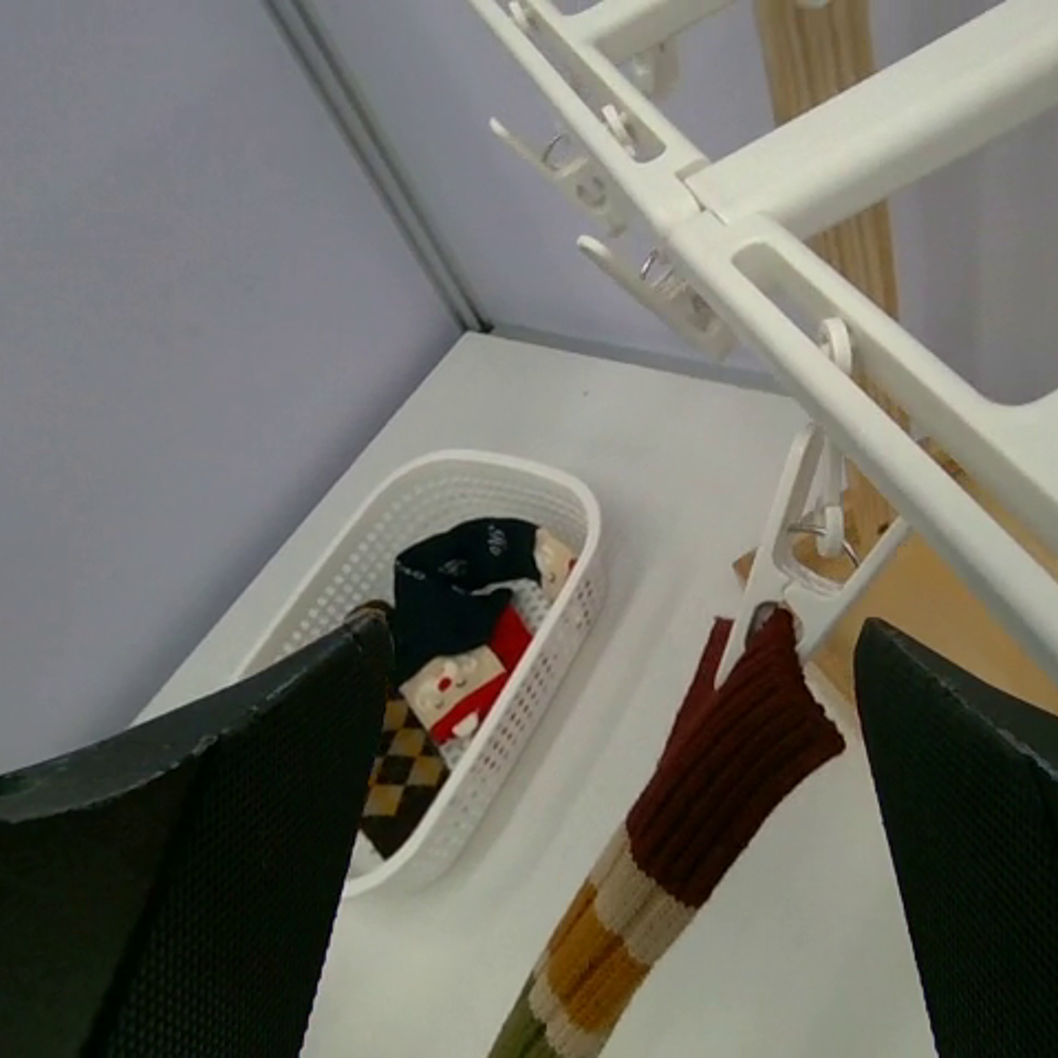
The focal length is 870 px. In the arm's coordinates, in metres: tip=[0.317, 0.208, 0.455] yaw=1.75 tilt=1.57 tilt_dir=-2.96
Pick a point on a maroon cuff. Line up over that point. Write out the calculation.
Maroon cuff: at (748, 739)
Spot straight below the gripper: (878, 1047)
Gap right in the picture ≈ 0.018 m (measured in the arm's xy plane; from this camera angle, the point appears left of the landing spot)
Gap up in the picture ≈ -0.014 m (measured in the arm's xy plane; from this camera angle, the point appears above the landing spot)
Picture right, in the arm's axes = (cos(yaw), sin(yaw)) = (cos(1.75), sin(1.75)) = (-0.178, 0.984)
Picture up, in the arm's axes = (-sin(yaw), cos(yaw)) = (-0.984, -0.178)
Move = gap right · picture right + gap up · picture up = 0.018 · (-0.178, 0.984) + (-0.014) · (-0.984, -0.178) = (0.011, 0.020) m
Goal = tip + move = (0.317, 0.208) + (0.011, 0.020) = (0.328, 0.228) m
Length of the move = √(0.011² + 0.020²) = 0.023 m
Lined up already (within 0.02 m)? 0.023 ≥ 0.02, so no
